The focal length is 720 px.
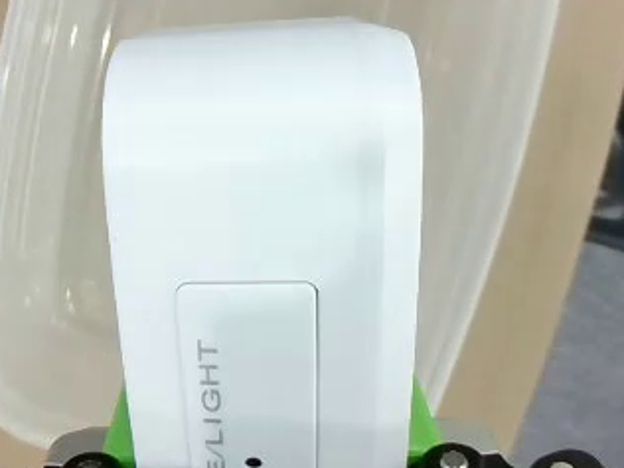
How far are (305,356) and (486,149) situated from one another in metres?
0.235

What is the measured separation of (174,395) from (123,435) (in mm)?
19

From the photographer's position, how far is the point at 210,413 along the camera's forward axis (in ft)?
0.331

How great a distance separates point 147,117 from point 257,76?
0.049 ft

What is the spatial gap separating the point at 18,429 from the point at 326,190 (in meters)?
0.260

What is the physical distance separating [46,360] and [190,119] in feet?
0.976

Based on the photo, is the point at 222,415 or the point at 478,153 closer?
the point at 222,415

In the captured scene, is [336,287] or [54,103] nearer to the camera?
[336,287]

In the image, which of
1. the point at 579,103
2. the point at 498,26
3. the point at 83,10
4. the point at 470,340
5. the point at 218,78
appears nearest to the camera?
the point at 218,78

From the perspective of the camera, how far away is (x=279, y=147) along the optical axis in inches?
3.54

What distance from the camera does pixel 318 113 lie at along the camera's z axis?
0.090 metres

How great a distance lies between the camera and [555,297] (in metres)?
0.428

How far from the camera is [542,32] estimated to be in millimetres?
279

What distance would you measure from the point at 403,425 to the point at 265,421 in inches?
0.82

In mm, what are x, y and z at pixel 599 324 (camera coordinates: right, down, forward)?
(626, 204, 1482)

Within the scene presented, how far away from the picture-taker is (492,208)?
301mm

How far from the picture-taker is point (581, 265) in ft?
4.716

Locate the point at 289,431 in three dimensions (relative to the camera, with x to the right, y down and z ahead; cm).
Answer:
(-0.3, 2.9, 10.3)

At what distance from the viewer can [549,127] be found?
0.399 metres

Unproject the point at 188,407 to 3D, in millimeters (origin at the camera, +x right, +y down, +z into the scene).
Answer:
(-17, 25, 100)

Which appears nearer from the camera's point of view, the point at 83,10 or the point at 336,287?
the point at 336,287

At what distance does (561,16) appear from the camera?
383 mm

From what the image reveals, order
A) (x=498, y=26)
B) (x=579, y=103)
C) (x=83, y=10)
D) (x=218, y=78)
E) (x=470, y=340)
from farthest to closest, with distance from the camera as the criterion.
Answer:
(x=470, y=340) → (x=579, y=103) → (x=83, y=10) → (x=498, y=26) → (x=218, y=78)
